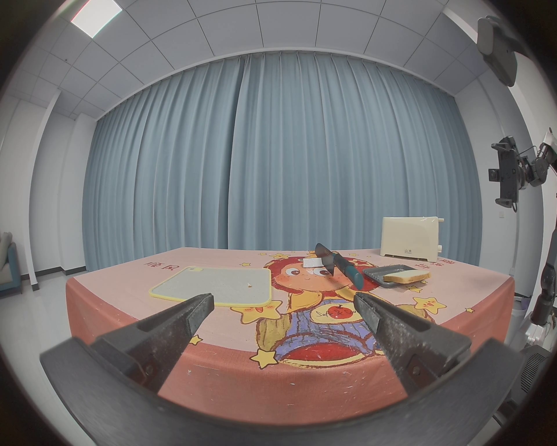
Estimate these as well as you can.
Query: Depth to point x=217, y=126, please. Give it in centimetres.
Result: It's roughly 116.8cm from the lens.
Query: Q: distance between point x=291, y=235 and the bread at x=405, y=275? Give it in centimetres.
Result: Roughly 89.1cm.
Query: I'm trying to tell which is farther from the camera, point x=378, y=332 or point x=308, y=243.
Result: Point x=308, y=243 is deeper.
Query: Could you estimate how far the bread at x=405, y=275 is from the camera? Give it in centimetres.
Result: It's roughly 24.9cm from the lens.
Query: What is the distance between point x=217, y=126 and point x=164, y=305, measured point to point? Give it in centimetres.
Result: It's about 143.3cm.
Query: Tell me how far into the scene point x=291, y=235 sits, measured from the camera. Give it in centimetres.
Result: It's 112.5cm away.
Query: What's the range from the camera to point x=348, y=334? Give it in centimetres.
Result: Around 16.0cm.
